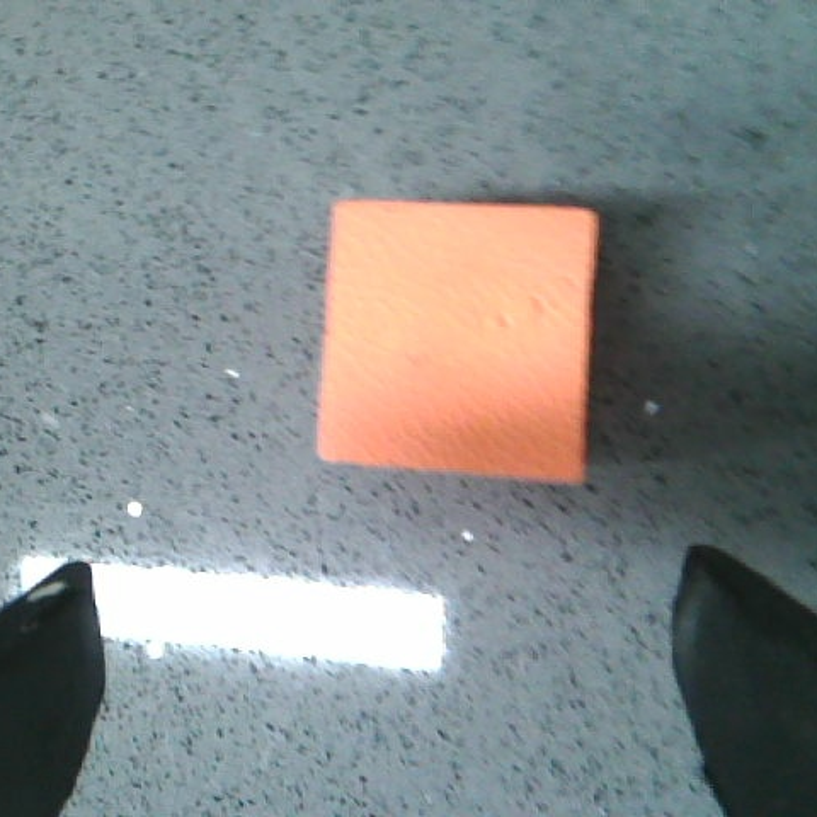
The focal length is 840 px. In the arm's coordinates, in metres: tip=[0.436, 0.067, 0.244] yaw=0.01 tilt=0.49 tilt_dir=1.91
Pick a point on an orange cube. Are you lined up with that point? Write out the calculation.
Orange cube: pixel (457, 336)
Spot straight below the gripper: (482, 539)
Gap right in the image ≈ 0.001 m
Gap up in the image ≈ 0.051 m
Image right, in the arm's axes = (cos(yaw), sin(yaw)) = (cos(0.01), sin(0.01)) = (1.000, 0.010)
Image up, in the arm's axes = (-sin(yaw), cos(yaw)) = (-0.010, 1.000)
Move = gap right × image right + gap up × image up = 0.001 × (1.000, 0.010) + 0.051 × (-0.010, 1.000) = (0.000, 0.051) m
Target = tip + move = (0.436, 0.067) + (0.000, 0.051) = (0.436, 0.118) m
Length of the move = √(0.000² + 0.051²) = 0.051 m
Lined up (within 0.02 m)? 0.051 ≥ 0.02, so no
